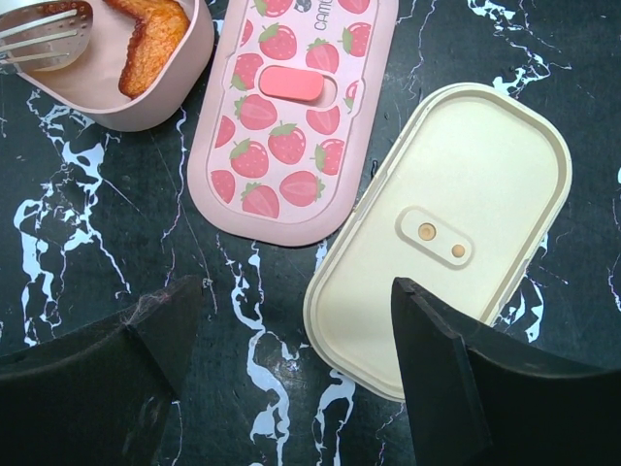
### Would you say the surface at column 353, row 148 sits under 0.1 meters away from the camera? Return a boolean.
false

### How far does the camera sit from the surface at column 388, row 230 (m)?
Roughly 0.246 meters.

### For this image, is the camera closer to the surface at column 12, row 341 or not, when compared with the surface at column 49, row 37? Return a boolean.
false

